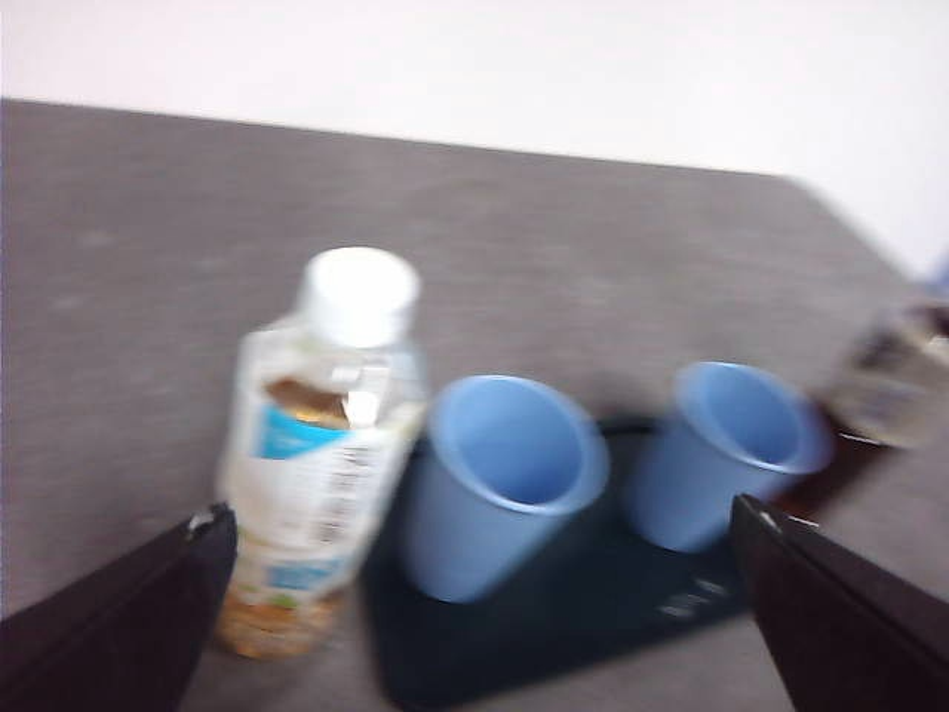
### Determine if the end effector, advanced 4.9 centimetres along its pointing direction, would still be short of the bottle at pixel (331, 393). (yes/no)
yes

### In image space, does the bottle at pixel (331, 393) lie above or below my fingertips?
above

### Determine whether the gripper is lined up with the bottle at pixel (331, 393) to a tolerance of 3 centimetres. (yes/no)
no

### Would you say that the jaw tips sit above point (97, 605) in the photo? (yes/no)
yes

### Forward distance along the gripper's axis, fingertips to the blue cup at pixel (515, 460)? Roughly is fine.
22 centimetres

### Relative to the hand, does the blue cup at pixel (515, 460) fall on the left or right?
right

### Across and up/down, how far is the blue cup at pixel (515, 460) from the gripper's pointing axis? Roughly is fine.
2 centimetres right / 11 centimetres down

